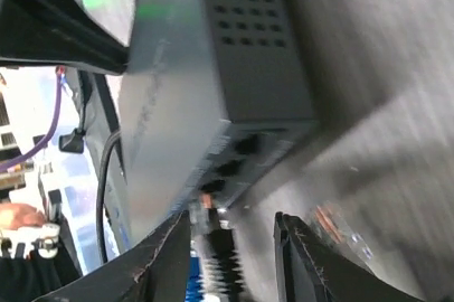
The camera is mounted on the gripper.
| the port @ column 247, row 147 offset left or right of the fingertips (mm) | 5 to the right |
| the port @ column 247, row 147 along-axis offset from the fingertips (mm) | 8 |
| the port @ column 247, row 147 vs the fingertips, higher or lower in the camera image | higher |
